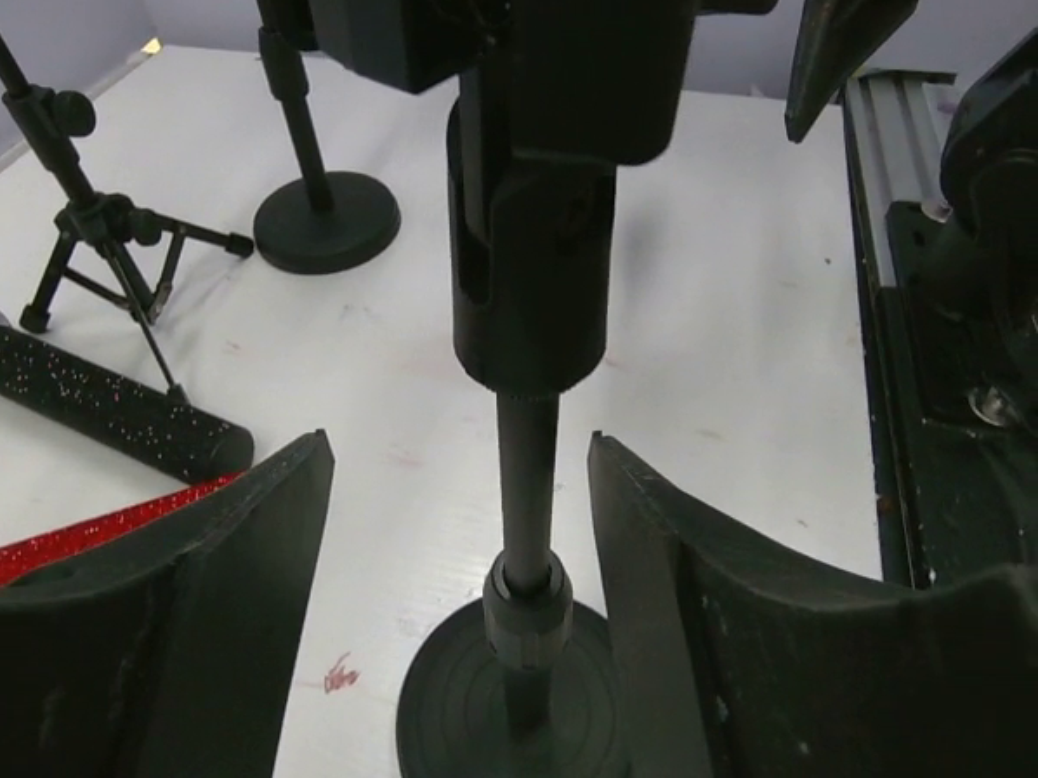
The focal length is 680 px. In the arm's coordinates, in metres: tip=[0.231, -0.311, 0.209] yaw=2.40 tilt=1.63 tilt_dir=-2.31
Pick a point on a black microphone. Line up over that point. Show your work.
Black microphone: at (129, 417)
Spot straight below the gripper: (500, 710)
Offset right in the picture ~ -0.196 m
Offset up in the picture ~ 0.142 m
Picture right, in the arm's axes = (cos(yaw), sin(yaw)) = (cos(2.40), sin(2.40)) = (-0.737, 0.675)
Picture up, in the arm's axes = (-sin(yaw), cos(yaw)) = (-0.675, -0.737)
Move = offset right * picture right + offset up * picture up = -0.196 * (-0.737, 0.675) + 0.142 * (-0.675, -0.737) = (0.049, -0.237) m
Goal = tip + move = (0.231, -0.311) + (0.049, -0.237) = (0.280, -0.548) m
Distance to move = sqrt(0.049**2 + (-0.237)**2) = 0.242 m
Lined up already (within 0.02 m)? 0.242 >= 0.02, so no
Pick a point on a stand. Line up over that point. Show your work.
Stand: at (327, 223)
Spot straight below the gripper: (500, 710)
Offset right in the picture ~ -0.122 m
Offset up in the picture ~ 0.329 m
Picture right, in the arm's axes = (cos(yaw), sin(yaw)) = (cos(2.40), sin(2.40)) = (-0.737, 0.675)
Picture up, in the arm's axes = (-sin(yaw), cos(yaw)) = (-0.675, -0.737)
Move = offset right * picture right + offset up * picture up = -0.122 * (-0.737, 0.675) + 0.329 * (-0.675, -0.737) = (-0.132, -0.325) m
Goal = tip + move = (0.231, -0.311) + (-0.132, -0.325) = (0.099, -0.636) m
Distance to move = sqrt((-0.132)**2 + (-0.325)**2) = 0.351 m
Lined up already (within 0.02 m)? 0.351 >= 0.02, so no
